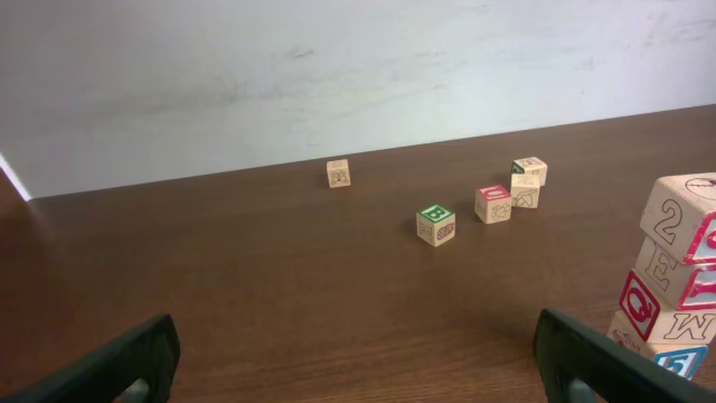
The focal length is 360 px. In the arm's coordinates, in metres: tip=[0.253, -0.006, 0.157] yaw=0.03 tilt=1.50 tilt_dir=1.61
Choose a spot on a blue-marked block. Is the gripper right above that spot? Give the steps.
Blue-marked block: pixel (677, 361)
Where the gripper would land: below the image
Error right in the image ≈ 0.164 m
Error up in the image ≈ 0.063 m
Image right, in the arm's axes = (cos(yaw), sin(yaw)) = (cos(0.03), sin(0.03)) = (1.000, 0.030)
Image up, in the arm's axes = (-sin(yaw), cos(yaw)) = (-0.030, 1.000)
Move = error right × image right + error up × image up = 0.164 × (1.000, 0.030) + 0.063 × (-0.030, 1.000) = (0.162, 0.068) m
Target = tip + move = (0.253, -0.006) + (0.162, 0.068) = (0.415, 0.062) m
Length of the move = √(0.162² + 0.068²) = 0.176 m
Lined up (within 0.02 m)? 0.176 ≥ 0.02, so no
